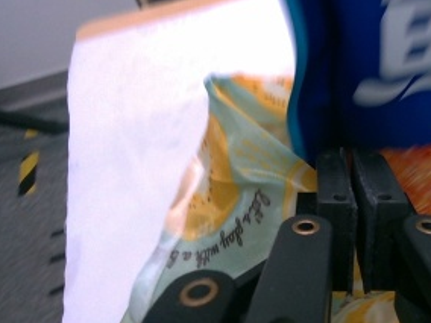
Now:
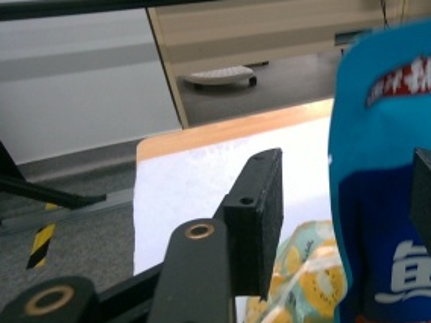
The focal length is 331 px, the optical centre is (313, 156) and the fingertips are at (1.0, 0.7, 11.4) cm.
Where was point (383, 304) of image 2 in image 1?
[366, 107]
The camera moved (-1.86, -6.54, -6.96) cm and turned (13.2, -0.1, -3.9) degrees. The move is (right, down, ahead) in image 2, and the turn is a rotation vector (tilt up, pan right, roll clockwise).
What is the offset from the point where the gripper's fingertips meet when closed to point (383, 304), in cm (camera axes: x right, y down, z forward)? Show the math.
Match in image 1: (366, 107)
Lens distortion: small
With the camera's turn undone = (366, 107) rotated by (-13.2, 0.1, 3.9) degrees = (367, 187)
Disparity in y = 187 - 304 = -117 px
Pixels from centre = 187 - 156 = 31 px
Depth = (focal length * move down - pixels from centre * move ahead) / disparity = (331 * (-6.54) - 31 * (-6.96)) / (-117) = (-2164.74 - (-215.76)) / (-117) = -1948.98 / (-117) = 16.7 cm
Right of the camera = (x - centre x) * depth / focal length = (383 - 313) * 16.7 / 331 = 3.5 cm
Down from the camera = (y - centre y) * depth / focal length = (304 - 156) * 16.7 / 331 = 7.5 cm
From the fingertips = (right, down, depth) - fingertips = (3.5, 7.5, 16.7) - (1.0, 0.7, 11.4) = (2.5, 6.8, 5.3) cm
Is that point where the fingertips would close? no
